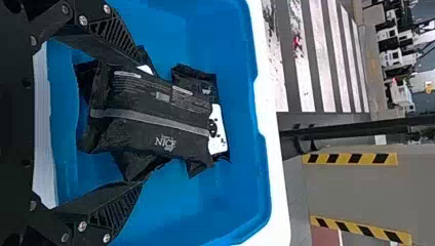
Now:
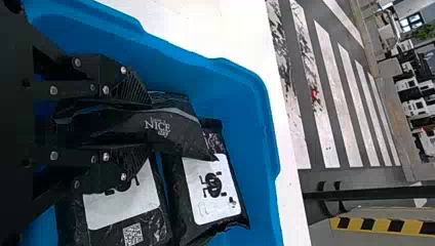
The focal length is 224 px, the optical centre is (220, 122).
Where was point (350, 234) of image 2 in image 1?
[317, 166]
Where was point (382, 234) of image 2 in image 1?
[342, 165]
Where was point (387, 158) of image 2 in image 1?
[358, 105]
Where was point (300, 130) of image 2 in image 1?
[280, 76]
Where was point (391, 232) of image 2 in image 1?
[350, 163]
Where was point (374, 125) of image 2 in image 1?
[351, 74]
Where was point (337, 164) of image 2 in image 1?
[312, 109]
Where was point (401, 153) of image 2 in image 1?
[371, 100]
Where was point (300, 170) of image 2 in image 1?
[278, 112]
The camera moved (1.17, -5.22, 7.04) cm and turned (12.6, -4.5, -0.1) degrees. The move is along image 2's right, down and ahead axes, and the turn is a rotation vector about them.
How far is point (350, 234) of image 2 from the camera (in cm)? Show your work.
Same point in image 1: (317, 166)
Lens distortion: small
Corrected for the turn = (317, 166) rotated by (-12.6, 4.5, 0.1) degrees = (347, 224)
Disparity in y = 224 - 234 = -10 px
Pixels from centre = 224 - 122 = 102 px
Depth = (focal length × move down - pixels from centre × move ahead) / disparity = (224 × (-5.22) - 102 × 7.04) / (-10) = (-1169.28 - 718.08) / (-10) = -1887.36 / (-10) = 188.7 cm
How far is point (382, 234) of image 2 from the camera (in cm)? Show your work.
Same point in image 1: (342, 165)
Lens distortion: small
Corrected for the turn = (342, 165) rotated by (-12.6, 4.5, 0.1) degrees = (376, 223)
Disparity in y = 223 - 234 = -11 px
Pixels from centre = 223 - 122 = 101 px
Depth = (focal length × move down - pixels from centre × move ahead) / disparity = (224 × (-5.22) - 101 × 7.04) / (-11) = (-1169.28 - 711.04) / (-11) = -1880.32 / (-11) = 170.9 cm
